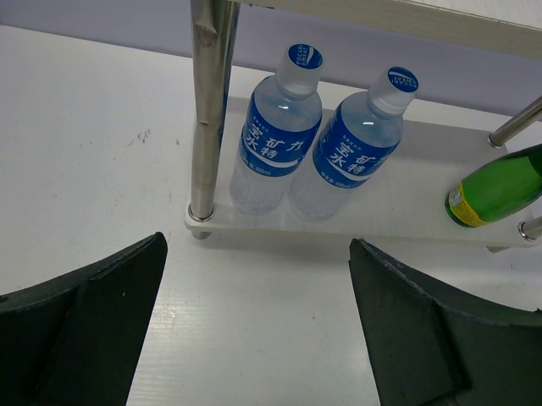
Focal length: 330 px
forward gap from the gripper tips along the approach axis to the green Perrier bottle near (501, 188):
17.8 cm
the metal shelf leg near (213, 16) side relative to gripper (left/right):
left
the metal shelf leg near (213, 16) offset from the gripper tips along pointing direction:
8.9 cm
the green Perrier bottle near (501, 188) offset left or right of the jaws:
right 27.1 cm
